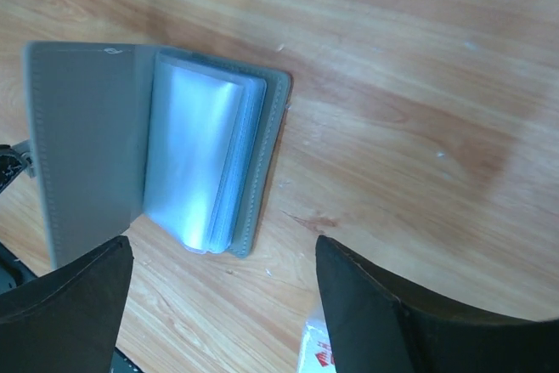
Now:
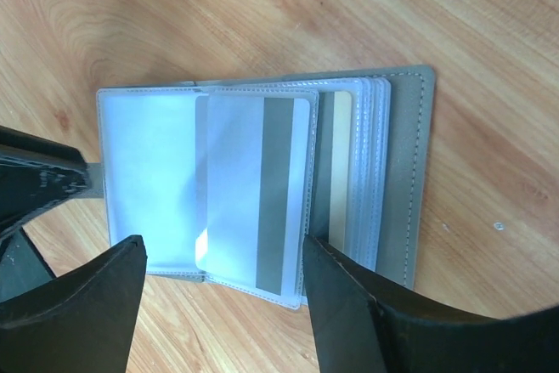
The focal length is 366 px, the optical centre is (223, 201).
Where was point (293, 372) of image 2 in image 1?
[228, 290]
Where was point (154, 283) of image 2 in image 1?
hidden
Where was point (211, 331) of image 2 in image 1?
[168, 285]
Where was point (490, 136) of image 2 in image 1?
[254, 48]
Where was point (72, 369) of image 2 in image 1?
on the gripper
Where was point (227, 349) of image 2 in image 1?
[182, 295]
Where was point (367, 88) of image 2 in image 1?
moved
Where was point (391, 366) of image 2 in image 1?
on the gripper
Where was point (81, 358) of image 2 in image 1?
on the gripper
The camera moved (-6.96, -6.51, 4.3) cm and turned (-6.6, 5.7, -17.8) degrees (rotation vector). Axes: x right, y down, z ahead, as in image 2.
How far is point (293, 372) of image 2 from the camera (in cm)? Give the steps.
In image 1: (228, 290)
Lens distortion: small
Without the rotation = (228, 290) rotated by (6.6, -5.7, 17.8) degrees = (172, 239)
Disparity in y = 239 - 372 = -133 px
Pixels from centre = 239 - 201 = 38 px
Depth = (focal length × move down - pixels from centre × move ahead) / disparity = (366 × (-6.51) - 38 × 4.3) / (-133) = (-2382.66 - 163.4) / (-133) = -2546.06 / (-133) = 19.1 cm
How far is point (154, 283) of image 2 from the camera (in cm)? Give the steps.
In image 1: hidden, so can't triangulate
Depth ≈ 23.4 cm
